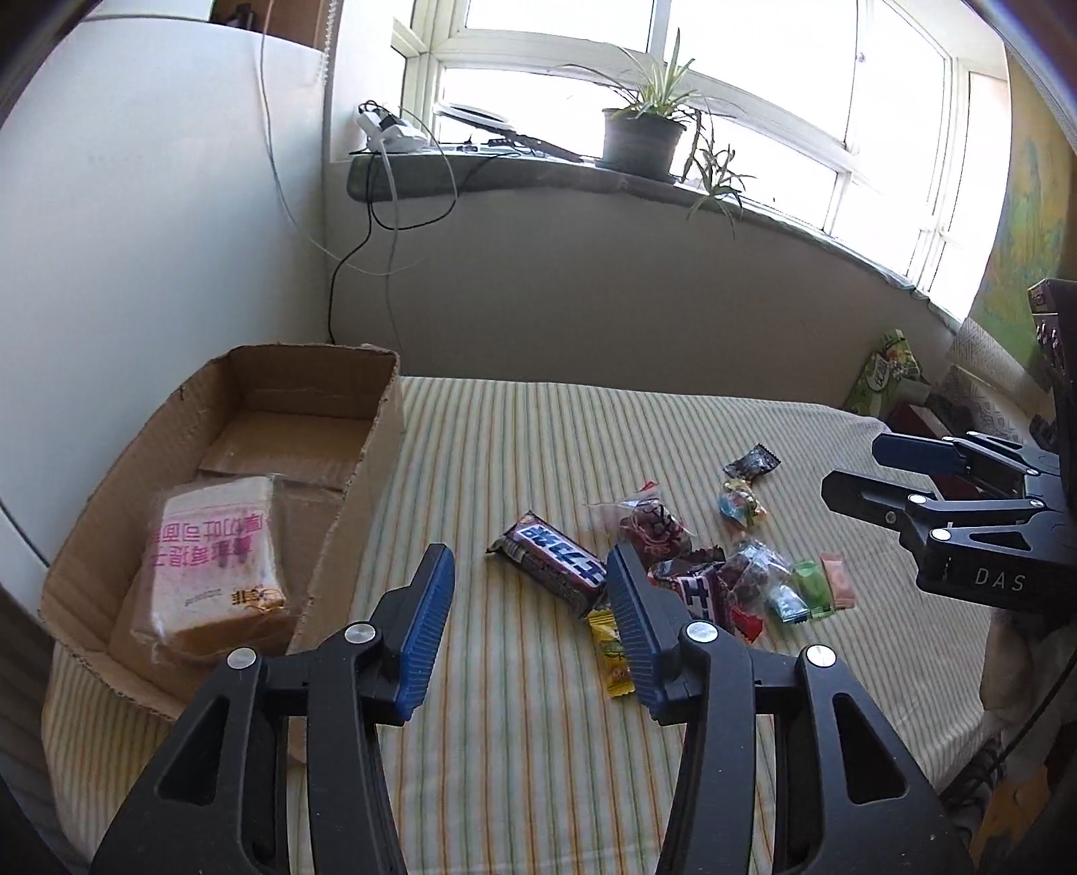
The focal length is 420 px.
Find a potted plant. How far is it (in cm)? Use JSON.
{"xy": [640, 135], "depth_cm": 50.7}
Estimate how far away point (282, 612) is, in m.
0.15
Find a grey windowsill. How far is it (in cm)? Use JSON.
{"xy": [512, 169], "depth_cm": 52.1}
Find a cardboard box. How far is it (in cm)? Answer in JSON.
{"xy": [367, 465], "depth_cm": 21.0}
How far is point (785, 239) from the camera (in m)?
0.58
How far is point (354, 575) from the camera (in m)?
0.20
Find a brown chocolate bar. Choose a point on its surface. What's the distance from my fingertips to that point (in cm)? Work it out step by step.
Where the fingertips would meet: pixel (530, 556), depth ≈ 13.1 cm
Brown chocolate bar: pixel (556, 563), depth ≈ 21.6 cm
Ahead = object depth − fingertip depth = 21.6 − 13.1 = 8.5 cm
Right of the fingertips ≈ 1.4 cm
Down from the fingertips ≈ 2.6 cm
Distance = √(ahead² + right² + down²) = √(8.5² + 1.4² + 2.6²) = 9.0 cm
